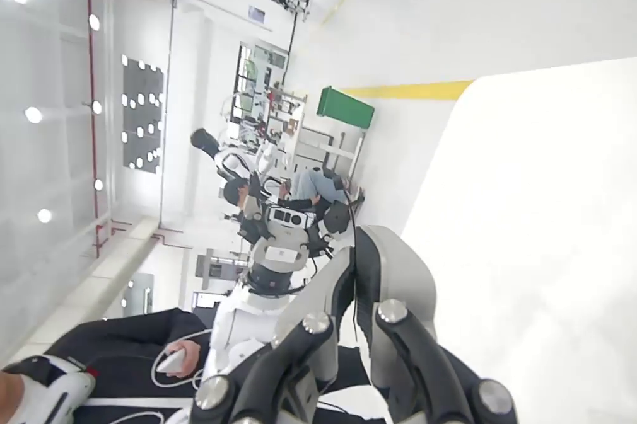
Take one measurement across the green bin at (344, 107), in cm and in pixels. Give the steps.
Actual size ≈ 48.4 cm
Edges: (320, 99), (373, 116)
Size in the image = sqrt((373 - 320)^2 + (116 - 99)^2) = 56 px
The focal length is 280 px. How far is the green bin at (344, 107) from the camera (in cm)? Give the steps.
Depth = focal length * actual size / size in the image = 280 * 48.4 / 56 = 242.0 cm
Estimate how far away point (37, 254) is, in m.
4.224
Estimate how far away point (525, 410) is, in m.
0.294
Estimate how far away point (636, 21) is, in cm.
85.8
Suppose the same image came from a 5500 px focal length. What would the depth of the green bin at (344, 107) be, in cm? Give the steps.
Depth = focal length * actual size / size in the image = 5500 * 48.4 / 56 = 4753.6 cm
